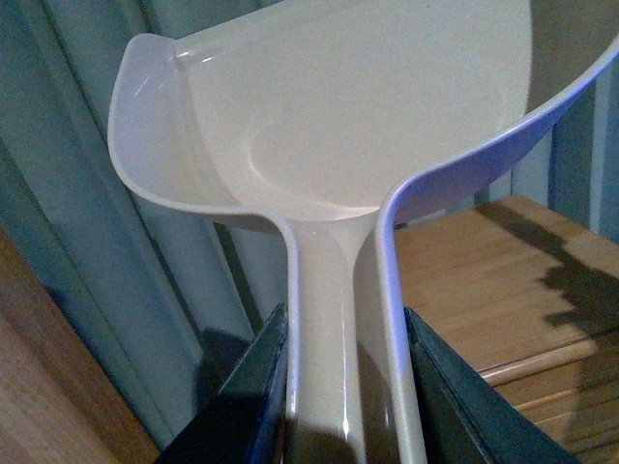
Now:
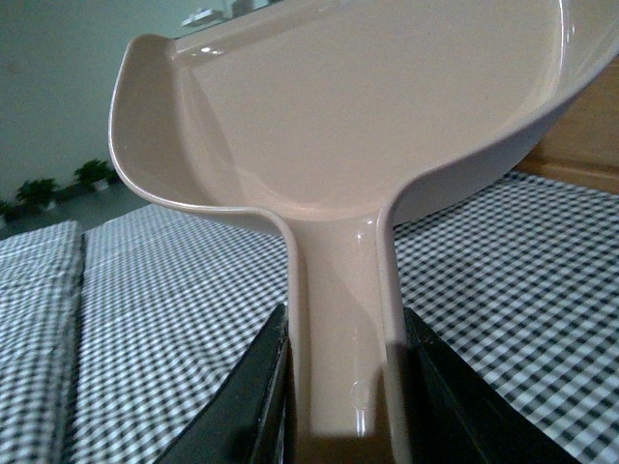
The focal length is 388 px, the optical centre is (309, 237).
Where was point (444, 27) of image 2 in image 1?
[445, 32]
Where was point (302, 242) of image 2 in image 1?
moved
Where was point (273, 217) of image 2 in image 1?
moved
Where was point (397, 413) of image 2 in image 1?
moved
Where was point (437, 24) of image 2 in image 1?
[438, 29]
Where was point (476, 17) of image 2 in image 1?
[477, 23]
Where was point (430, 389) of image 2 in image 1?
on the gripper
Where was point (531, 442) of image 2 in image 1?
on the gripper
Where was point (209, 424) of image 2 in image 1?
on the gripper
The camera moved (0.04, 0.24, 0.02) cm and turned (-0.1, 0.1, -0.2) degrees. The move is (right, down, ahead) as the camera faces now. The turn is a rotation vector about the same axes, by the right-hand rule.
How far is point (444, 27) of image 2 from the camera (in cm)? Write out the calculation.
Match in image 1: (445, 32)
Lens distortion: small
Corrected for the turn = (445, 32) rotated by (0.1, -0.1, 0.2) degrees = (445, 32)
Shift in y = 32 - 27 = 5 px, too small to triangulate
Depth ≈ 17.9 cm
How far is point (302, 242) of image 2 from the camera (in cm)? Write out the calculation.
Match in image 1: it moved, so can't triangulate
Depth ≈ 10.4 cm
